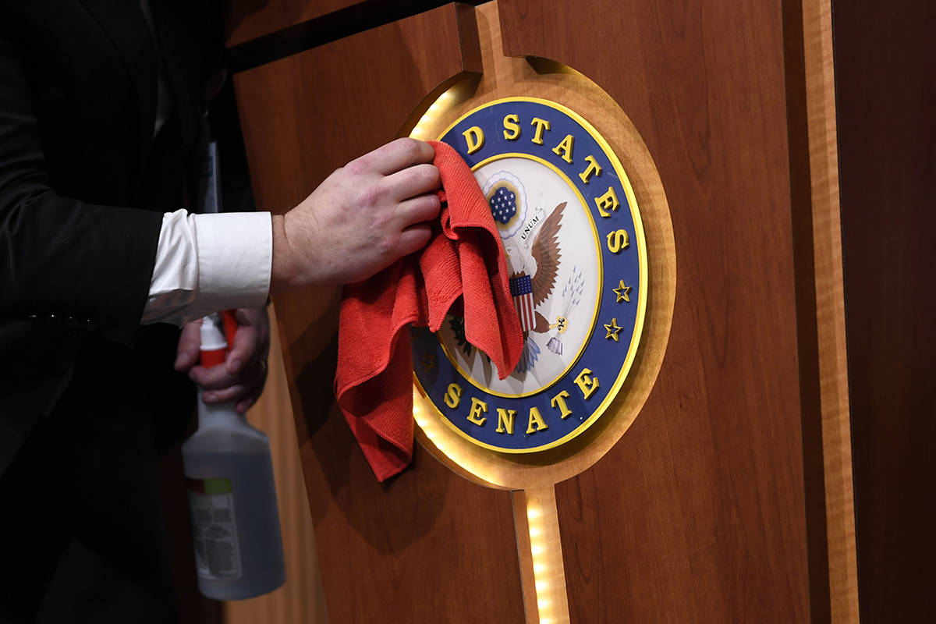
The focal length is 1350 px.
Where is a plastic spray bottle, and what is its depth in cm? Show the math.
Position in the image: (232, 491)
Edges: (212, 314), (240, 598)
Span in pixels = √((240 - 212)² + (598 - 314)²) = 285 px
True span ≈ 25.2 cm
Distance from the camera = focal length · true span / span in pixels = 1350 · 25.2 / 285 = 119.4 cm
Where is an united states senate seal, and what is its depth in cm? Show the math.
Position in the image: (547, 280)
Edges: (527, 451), (561, 106)
Span in pixels = √((561 - 527)² + (451 - 106)²) = 347 px
True span ≈ 25.3 cm
Distance from the camera = focal length · true span / span in pixels = 1350 · 25.3 / 347 = 98.4 cm
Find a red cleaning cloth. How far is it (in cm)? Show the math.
Position in the image: (422, 304)
Edges: (360, 444), (483, 197)
Span in pixels = √((483 - 360)² + (444 - 197)²) = 276 px
True span ≈ 20.3 cm
Distance from the camera = focal length · true span / span in pixels = 1350 · 20.3 / 276 = 99.3 cm
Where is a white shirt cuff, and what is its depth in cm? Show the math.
Position in the image: (210, 265)
Edges: (143, 310), (271, 229)
Span in pixels = √((271 - 143)² + (310 - 229)²) = 151 px
True span ≈ 10.8 cm
Distance from the camera = focal length · true span / span in pixels = 1350 · 10.8 / 151 = 96.6 cm
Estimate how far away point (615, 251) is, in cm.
94.4
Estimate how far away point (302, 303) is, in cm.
112.8
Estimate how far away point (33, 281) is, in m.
0.918
